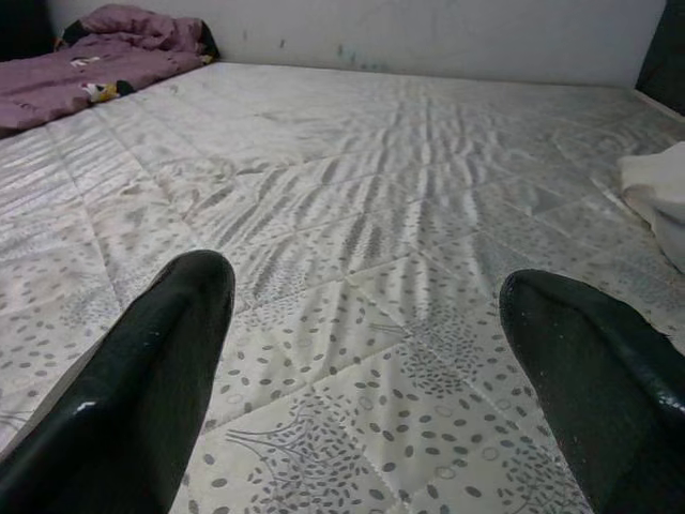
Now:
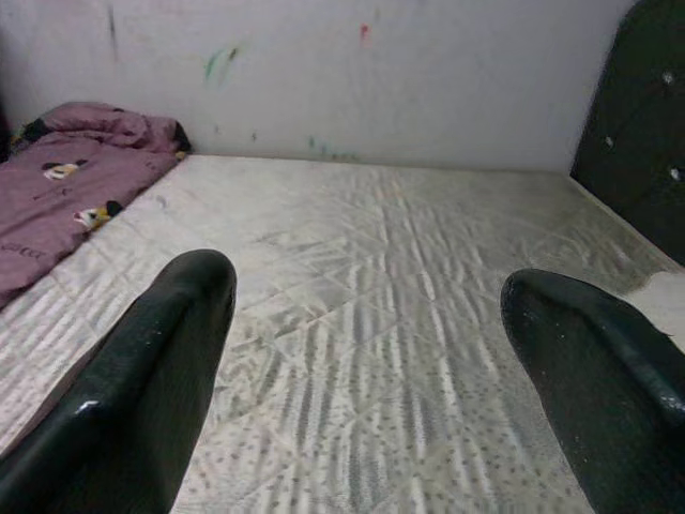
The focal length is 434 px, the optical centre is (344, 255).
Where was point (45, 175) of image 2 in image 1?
[71, 63]
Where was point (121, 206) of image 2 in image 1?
[133, 88]
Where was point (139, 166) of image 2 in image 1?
[160, 60]
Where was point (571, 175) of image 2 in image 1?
[636, 87]
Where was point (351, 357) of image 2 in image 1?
[312, 195]
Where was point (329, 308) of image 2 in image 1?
[305, 162]
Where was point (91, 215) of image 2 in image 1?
[98, 87]
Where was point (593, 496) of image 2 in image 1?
on the gripper
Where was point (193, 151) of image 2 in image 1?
[220, 58]
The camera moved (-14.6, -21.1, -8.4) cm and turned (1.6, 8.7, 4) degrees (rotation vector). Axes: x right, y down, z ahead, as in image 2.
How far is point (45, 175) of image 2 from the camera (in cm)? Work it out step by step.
In image 1: (71, 63)
Lens distortion: small
Without the rotation = (71, 63) rotated by (-1.6, -8.7, -4) degrees = (-42, 79)
Parallax in y = 79 - 175 = -96 px
Pixels from centre = 79 - 255 = -176 px
Depth = (focal length · move down - pixels from centre · move ahead) / parallax = (434 · (-21.1) - (-176) · (-8.4)) / (-96) = (-9157.4 - 1478.4) / (-96) = -10635.8 / (-96) = 110.8 cm
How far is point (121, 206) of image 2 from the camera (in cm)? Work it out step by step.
In image 1: (133, 88)
Lens distortion: small
Without the rotation = (133, 88) rotated by (-1.6, -8.7, -4) degrees = (35, 106)
Parallax in y = 106 - 206 = -100 px
Pixels from centre = 106 - 255 = -149 px
Depth = (focal length · move down - pixels from centre · move ahead) / parallax = (434 · (-21.1) - (-149) · (-8.4)) / (-100) = (-9157.4 - 1251.6) / (-100) = -10409 / (-100) = 104.1 cm
